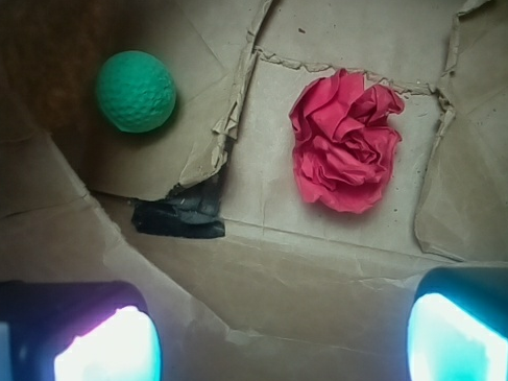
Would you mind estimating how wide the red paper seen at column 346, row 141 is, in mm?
49
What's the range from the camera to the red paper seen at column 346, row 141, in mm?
142
